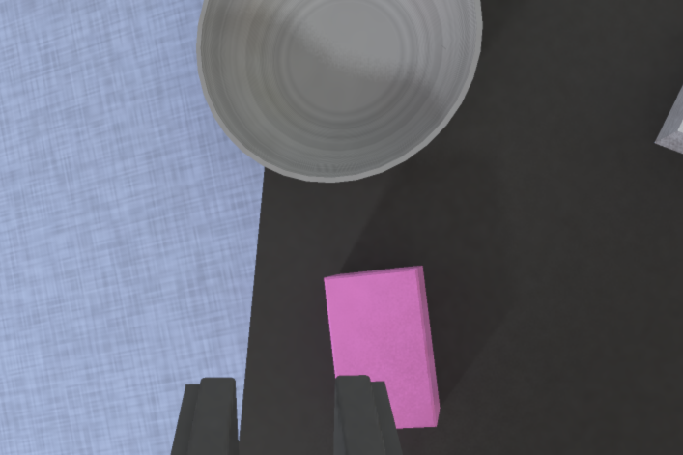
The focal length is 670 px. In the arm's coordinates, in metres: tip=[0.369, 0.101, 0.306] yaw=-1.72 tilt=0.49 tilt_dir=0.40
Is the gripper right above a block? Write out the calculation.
Block: pixel (386, 338)
Spot straight below the gripper: (403, 308)
Error right in the image ≈ -0.010 m
Error up in the image ≈ -0.017 m
Image right, in the arm's axes = (cos(yaw), sin(yaw)) = (cos(-1.72), sin(-1.72)) = (-0.149, -0.989)
Image up, in the arm's axes = (-sin(yaw), cos(yaw)) = (0.989, -0.149)
Move = error right · image right + error up · image up = -0.010 · (-0.149, -0.989) + (-0.017) · (0.989, -0.149) = (-0.015, 0.012) m
Target = tip + move = (0.369, 0.101) + (-0.015, 0.012) = (0.354, 0.113) m
Distance to move = √((-0.015)² + 0.012²) = 0.019 m
Lined up (within 0.02 m)? 0.019 < 0.02, so yes
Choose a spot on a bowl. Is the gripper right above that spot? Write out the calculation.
Bowl: pixel (335, 79)
Spot straight below the gripper: (403, 308)
Error right in the image ≈ -0.043 m
Error up in the image ≈ 0.141 m
Image right, in the arm's axes = (cos(yaw), sin(yaw)) = (cos(-1.72), sin(-1.72)) = (-0.149, -0.989)
Image up, in the arm's axes = (-sin(yaw), cos(yaw)) = (0.989, -0.149)
Move = error right · image right + error up · image up = -0.043 · (-0.149, -0.989) + 0.141 · (0.989, -0.149) = (0.146, 0.022) m
Target = tip + move = (0.369, 0.101) + (0.146, 0.022) = (0.515, 0.123) m
Distance to move = √(0.146² + 0.022²) = 0.148 m
Lined up (within 0.02 m)? 0.148 ≥ 0.02, so no
